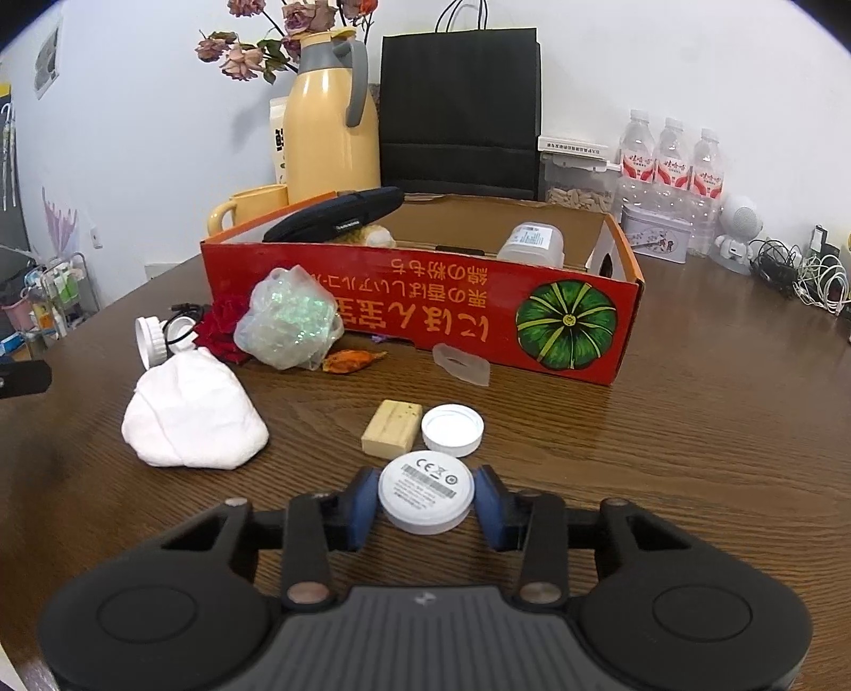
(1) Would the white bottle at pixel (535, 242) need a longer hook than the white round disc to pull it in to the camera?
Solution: yes
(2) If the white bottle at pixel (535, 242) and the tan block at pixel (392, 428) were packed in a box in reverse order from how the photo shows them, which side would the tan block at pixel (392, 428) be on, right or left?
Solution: right
